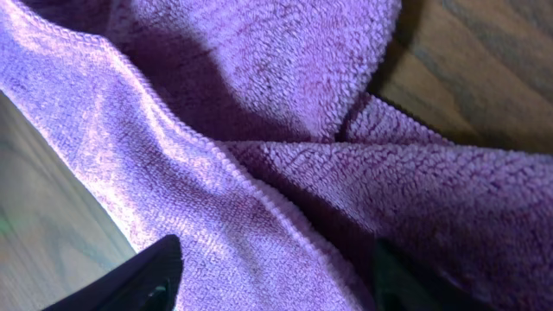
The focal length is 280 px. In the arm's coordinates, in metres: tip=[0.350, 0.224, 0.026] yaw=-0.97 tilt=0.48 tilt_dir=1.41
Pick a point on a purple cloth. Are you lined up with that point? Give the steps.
Purple cloth: pixel (199, 106)
Going straight down, the gripper lands at: (290, 236)
Error right in the image ≈ -0.048 m
Error up in the image ≈ 0.054 m
Image right, in the arm's axes = (cos(yaw), sin(yaw)) = (cos(-0.97), sin(-0.97)) = (0.565, -0.825)
Image up, in the arm's axes = (-sin(yaw), cos(yaw)) = (0.825, 0.565)
Move = error right * image right + error up * image up = -0.048 * (0.565, -0.825) + 0.054 * (0.825, 0.565) = (0.017, 0.070) m
Target = tip + move = (0.350, 0.224) + (0.017, 0.070) = (0.367, 0.294) m
Distance to move = sqrt(0.017^2 + 0.070^2) = 0.072 m
Lined up (within 0.02 m)? 0.072 >= 0.02, so no
